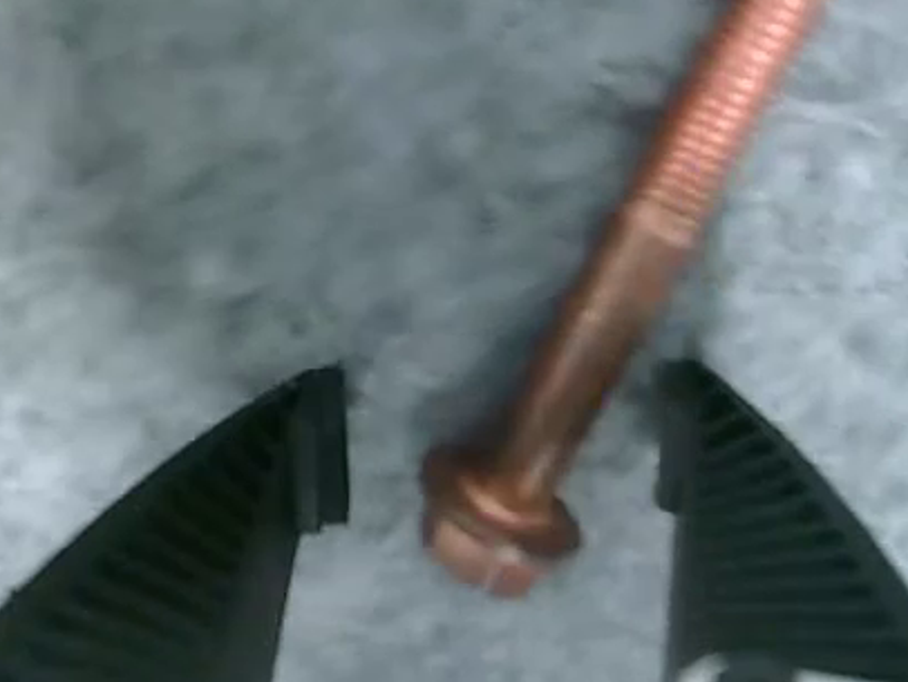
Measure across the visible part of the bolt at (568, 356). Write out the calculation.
Physical size ≈ 6.9 cm
Endpoints: (465, 582), (725, 12)
Size in the image = √((725 − 465)² + (582 − 12)²) = 626 px
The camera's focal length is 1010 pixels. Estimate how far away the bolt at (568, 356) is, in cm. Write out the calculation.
Distance = focal length × physical size / size in the image = 1010 × 6.9 / 626 = 11.1 cm
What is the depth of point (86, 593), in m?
0.090
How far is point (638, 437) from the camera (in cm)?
12.6
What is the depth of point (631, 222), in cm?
10.9
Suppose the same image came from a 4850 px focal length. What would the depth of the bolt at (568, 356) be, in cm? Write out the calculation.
Distance = focal length × physical size / size in the image = 4850 × 6.9 / 626 = 53.5 cm
